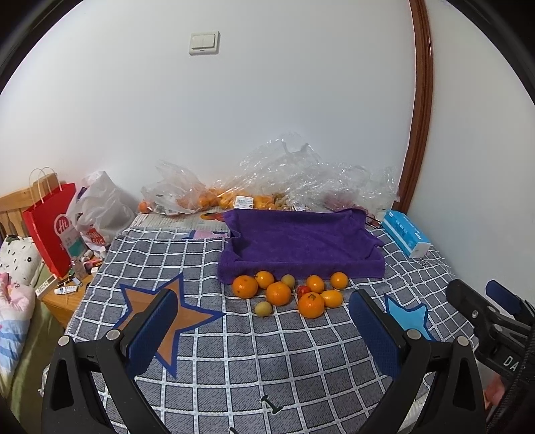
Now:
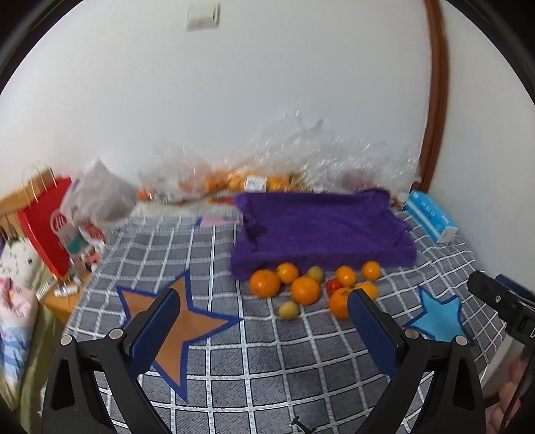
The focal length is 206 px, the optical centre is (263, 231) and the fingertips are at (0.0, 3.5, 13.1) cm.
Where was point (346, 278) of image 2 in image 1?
[314, 285]
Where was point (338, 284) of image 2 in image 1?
[307, 290]
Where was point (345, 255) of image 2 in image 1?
[317, 266]
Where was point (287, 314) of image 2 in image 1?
[262, 312]
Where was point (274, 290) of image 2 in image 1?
[252, 292]
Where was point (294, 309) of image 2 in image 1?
[268, 309]
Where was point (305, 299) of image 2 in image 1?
[277, 301]
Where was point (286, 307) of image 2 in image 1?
[261, 306]
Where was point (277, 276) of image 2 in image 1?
[256, 281]
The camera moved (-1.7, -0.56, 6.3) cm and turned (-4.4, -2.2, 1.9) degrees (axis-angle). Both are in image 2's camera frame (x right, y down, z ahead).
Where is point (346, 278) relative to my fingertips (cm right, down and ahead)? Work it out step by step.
Match in image 1: (314, 285)
Lens distortion: too large to triangulate
Depth ≈ 28.2 cm
Right of the camera ≈ 12.2 cm
Down from the camera ≈ 7.0 cm
Offset = (right, down, depth) - fingertips = (12.2, 7.0, 28.2) - (0.0, 3.5, 13.1) = (12.2, 3.5, 15.1) cm
Would the fingertips close on that exact spot? no
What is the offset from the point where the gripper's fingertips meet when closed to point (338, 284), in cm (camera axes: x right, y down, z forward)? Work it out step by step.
Match in image 1: (307, 290)
Lens distortion: too large to triangulate
Depth ≈ 27.7 cm
Right of the camera ≈ 10.8 cm
Down from the camera ≈ 7.7 cm
Offset = (right, down, depth) - fingertips = (10.8, 7.7, 27.7) - (0.0, 3.5, 13.1) = (10.8, 4.2, 14.6) cm
Would the fingertips close on that exact spot? no
